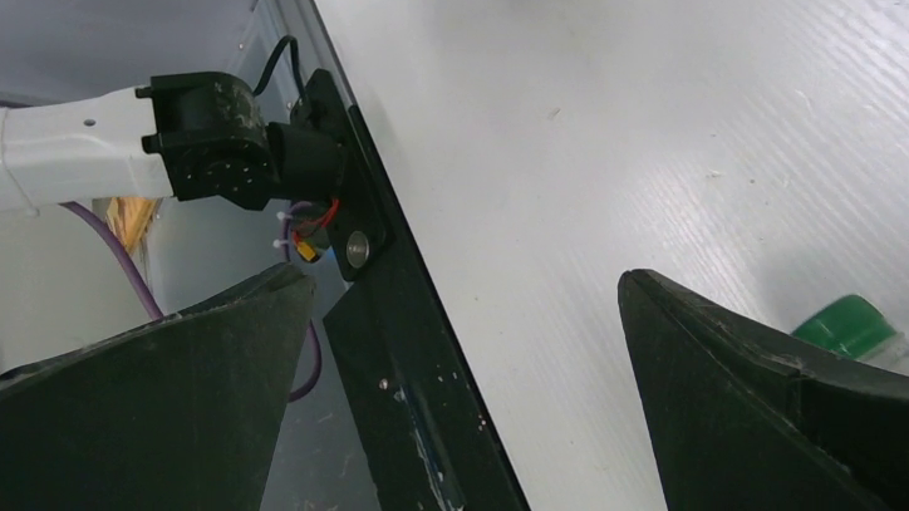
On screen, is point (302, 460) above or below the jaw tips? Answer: below
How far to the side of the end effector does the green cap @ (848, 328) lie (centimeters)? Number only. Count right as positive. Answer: 12.7
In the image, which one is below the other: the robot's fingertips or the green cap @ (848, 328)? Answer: the green cap @ (848, 328)
